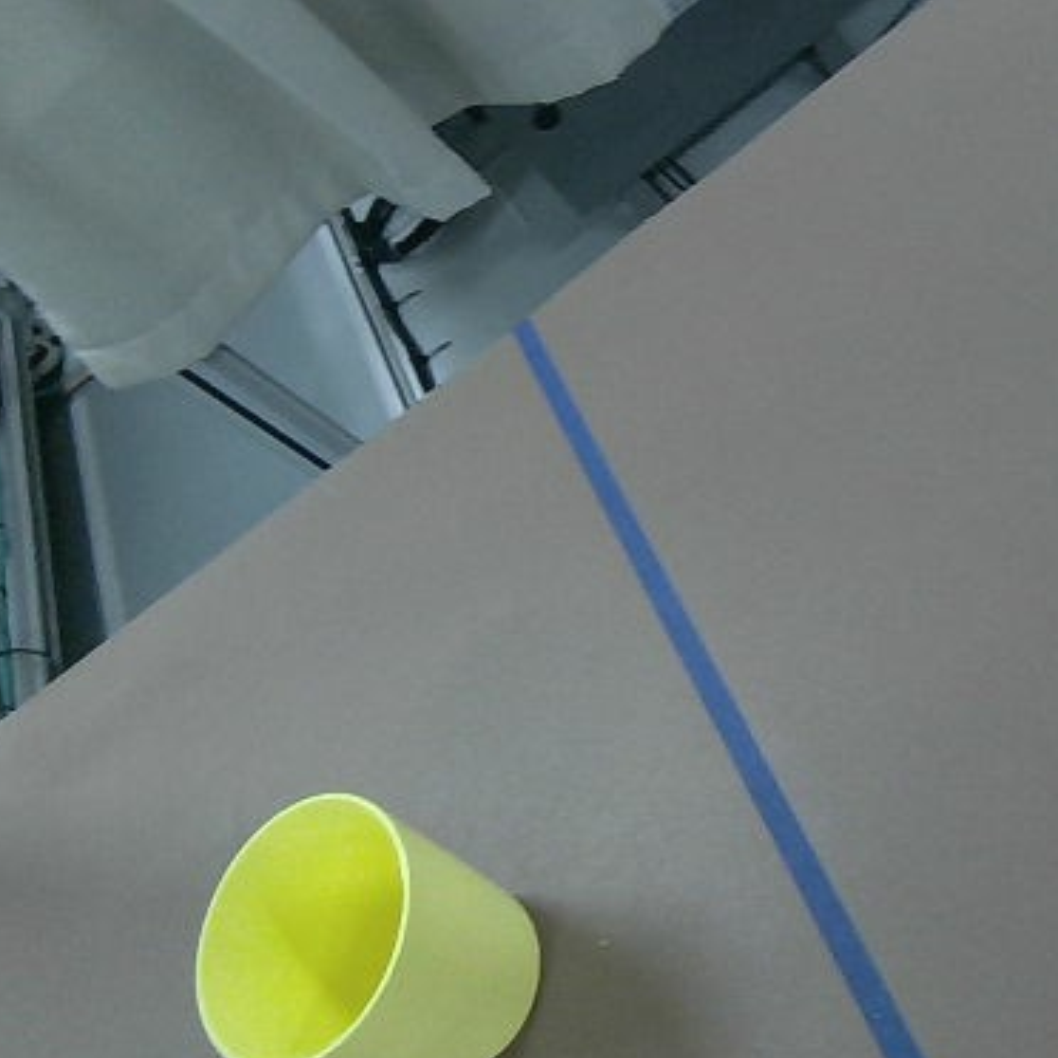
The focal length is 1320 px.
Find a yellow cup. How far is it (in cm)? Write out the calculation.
Pixel: (359, 954)
Edges: (203, 934), (533, 934)
Size in pixels = 533 − 203 = 330 px
True size ≈ 9.9 cm
Distance = focal length × true size ÷ size in pixels = 1320 × 9.9 ÷ 330 = 39.6 cm
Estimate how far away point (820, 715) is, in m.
0.431
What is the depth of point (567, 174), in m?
1.541
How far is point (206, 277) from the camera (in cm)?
115.6
